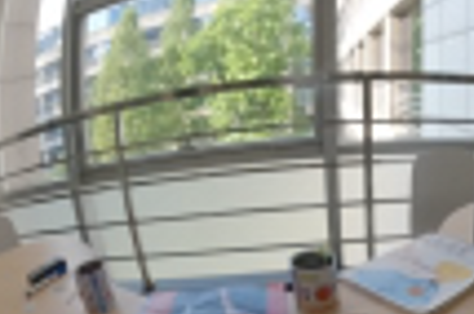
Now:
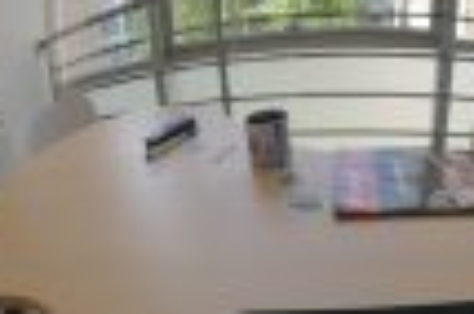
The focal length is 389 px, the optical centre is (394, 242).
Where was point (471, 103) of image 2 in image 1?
[360, 208]
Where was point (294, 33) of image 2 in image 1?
[189, 152]
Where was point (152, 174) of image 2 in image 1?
[28, 311]
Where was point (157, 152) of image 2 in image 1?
[36, 289]
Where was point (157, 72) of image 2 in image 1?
[74, 193]
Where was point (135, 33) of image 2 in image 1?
[54, 152]
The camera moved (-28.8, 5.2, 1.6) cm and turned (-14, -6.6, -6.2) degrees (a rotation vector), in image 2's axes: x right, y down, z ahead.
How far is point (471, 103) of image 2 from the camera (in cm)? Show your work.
Match in image 1: (360, 208)
Lens distortion: too large to triangulate
Depth: about 187.4 cm
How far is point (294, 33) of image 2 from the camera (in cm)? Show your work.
Match in image 1: (189, 152)
Lens distortion: too large to triangulate
Depth: about 166.1 cm
